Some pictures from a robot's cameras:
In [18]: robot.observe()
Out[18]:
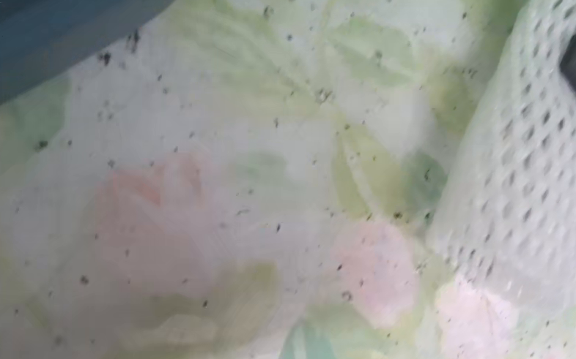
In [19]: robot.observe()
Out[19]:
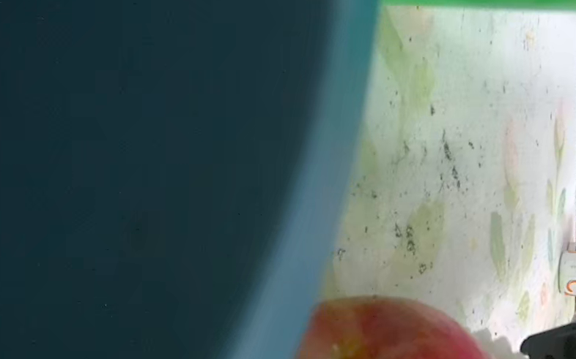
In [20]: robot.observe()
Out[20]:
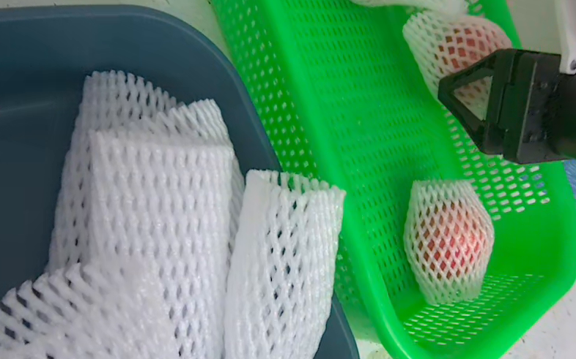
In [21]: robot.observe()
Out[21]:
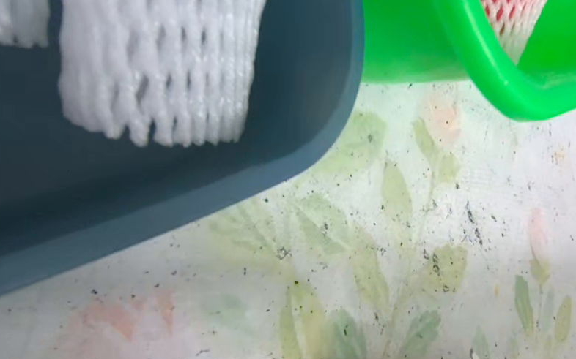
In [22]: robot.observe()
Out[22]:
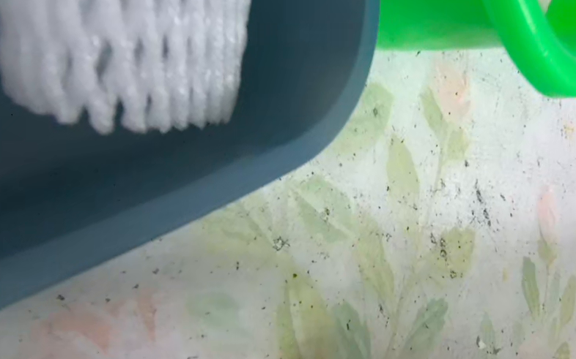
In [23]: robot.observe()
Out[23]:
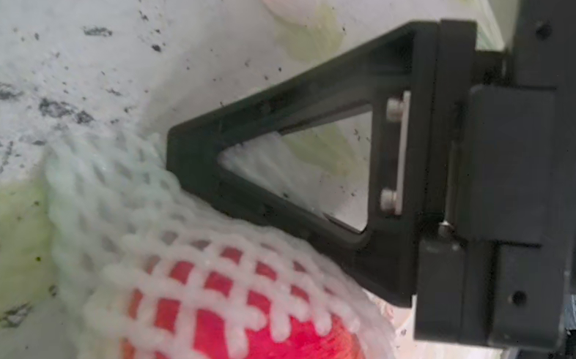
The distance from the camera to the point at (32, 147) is 14.6 centimeters.
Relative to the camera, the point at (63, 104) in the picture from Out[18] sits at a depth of 16.9 centimeters.
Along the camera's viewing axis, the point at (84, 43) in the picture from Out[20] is 27.9 centimeters out.
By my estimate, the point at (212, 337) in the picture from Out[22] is 16.5 centimeters from the camera.
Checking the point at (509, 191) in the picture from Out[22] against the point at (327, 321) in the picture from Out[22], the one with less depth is the point at (327, 321) in the picture from Out[22].
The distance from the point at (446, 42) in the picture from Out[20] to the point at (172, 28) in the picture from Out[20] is 21.1 centimeters.
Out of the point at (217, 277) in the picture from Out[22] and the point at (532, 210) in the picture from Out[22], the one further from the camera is the point at (532, 210) in the picture from Out[22].
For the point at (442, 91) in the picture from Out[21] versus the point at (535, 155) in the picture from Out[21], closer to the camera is the point at (442, 91) in the picture from Out[21].
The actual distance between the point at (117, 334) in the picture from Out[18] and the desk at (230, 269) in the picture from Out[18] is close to 3.9 centimeters.
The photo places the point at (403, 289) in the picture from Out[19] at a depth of 18.0 centimeters.
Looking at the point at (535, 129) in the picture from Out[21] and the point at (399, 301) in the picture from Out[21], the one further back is the point at (535, 129) in the picture from Out[21].
